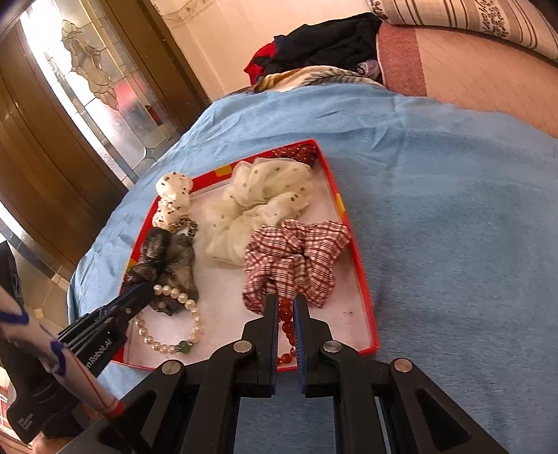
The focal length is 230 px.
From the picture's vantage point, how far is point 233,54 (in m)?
0.830

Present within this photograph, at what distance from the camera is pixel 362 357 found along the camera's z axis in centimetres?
6.8

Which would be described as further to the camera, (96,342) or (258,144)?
(258,144)

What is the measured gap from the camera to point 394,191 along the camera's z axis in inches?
8.73

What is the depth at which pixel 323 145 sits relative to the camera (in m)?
0.322

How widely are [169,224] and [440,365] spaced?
32.4cm

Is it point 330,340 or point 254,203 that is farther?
point 254,203

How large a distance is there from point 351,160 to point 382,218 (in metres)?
0.108

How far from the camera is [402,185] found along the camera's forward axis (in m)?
0.223

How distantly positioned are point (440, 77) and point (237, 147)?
0.462 metres

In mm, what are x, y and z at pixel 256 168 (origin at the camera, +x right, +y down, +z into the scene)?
(-23, -60, 230)

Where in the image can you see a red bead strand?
[285,316]

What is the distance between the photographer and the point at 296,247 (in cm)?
17.5

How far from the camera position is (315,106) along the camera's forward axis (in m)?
0.423

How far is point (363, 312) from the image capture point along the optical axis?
6.03 inches

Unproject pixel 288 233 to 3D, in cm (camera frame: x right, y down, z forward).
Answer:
(0.7, 0.5, 18.0)

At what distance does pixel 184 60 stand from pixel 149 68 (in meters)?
0.183

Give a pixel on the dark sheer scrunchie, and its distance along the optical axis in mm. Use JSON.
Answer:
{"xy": [170, 256], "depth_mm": 218}

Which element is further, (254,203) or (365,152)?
(365,152)
